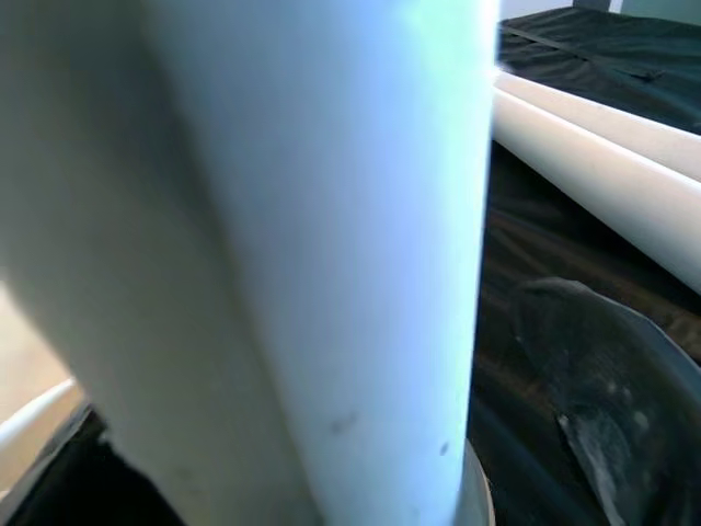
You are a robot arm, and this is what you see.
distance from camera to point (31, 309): 7 centimetres
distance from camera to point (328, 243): 4 centimetres
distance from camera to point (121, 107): 3 centimetres
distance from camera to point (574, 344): 7 centimetres
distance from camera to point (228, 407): 5 centimetres
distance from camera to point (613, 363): 7 centimetres
